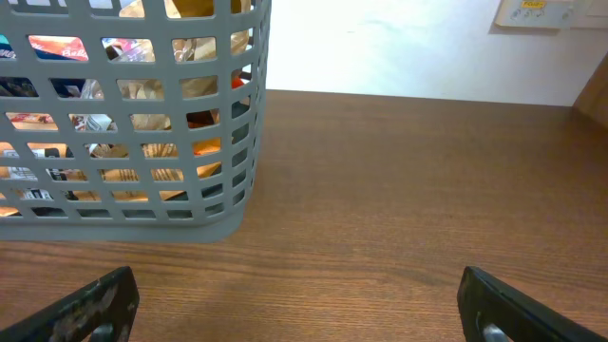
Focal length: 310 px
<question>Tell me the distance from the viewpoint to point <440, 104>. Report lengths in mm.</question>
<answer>594 millimetres</answer>
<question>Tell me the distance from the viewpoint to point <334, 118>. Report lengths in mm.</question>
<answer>523 millimetres</answer>
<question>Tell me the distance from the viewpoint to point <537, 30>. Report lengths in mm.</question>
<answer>533 millimetres</answer>
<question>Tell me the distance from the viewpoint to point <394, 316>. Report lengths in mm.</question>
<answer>249 millimetres</answer>
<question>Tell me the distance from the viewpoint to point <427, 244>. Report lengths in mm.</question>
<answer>311 millimetres</answer>
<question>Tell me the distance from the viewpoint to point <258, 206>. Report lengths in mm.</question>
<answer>342 millimetres</answer>
